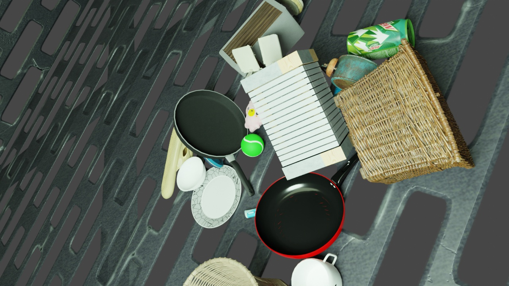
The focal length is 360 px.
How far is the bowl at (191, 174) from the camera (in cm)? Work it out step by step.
Edges: (191, 156), (191, 190)
Real size across the line of sight ≈ 10.4 cm
Size in the image = 190 - 156 = 34 px
Distance from the camera = focal length · real size / size in the image = 360 · 10.4 / 34 = 110.1 cm
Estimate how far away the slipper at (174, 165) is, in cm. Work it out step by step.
Edges: (175, 130), (162, 196)
Real size across the line of sight ≈ 22.0 cm
Size in the image = √((175 - 162)² + (196 - 130)²) = 67 px
Distance from the camera = focal length · real size / size in the image = 360 · 22.0 / 67 = 118.2 cm
